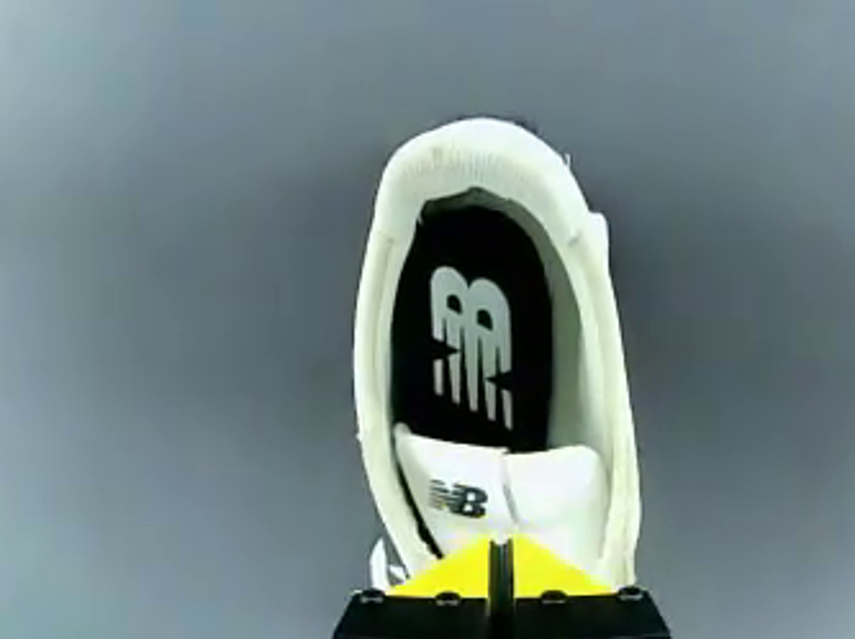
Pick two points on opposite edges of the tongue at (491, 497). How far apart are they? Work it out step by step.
Physical size ≈ 5.1 cm
Opposite edges: (410, 488), (604, 510)
Apparent size = √((604 - 410)² + (510 - 488)²) = 195 px
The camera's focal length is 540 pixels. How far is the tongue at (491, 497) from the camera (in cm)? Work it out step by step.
Distance = focal length · physical size / apparent size = 540 · 5.1 / 195 = 14.1 cm
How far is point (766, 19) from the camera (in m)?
0.226
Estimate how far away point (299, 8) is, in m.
0.228
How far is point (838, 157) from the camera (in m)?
0.228
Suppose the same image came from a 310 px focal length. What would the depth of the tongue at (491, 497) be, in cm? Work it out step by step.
Distance = focal length · physical size / apparent size = 310 · 5.1 / 195 = 8.1 cm
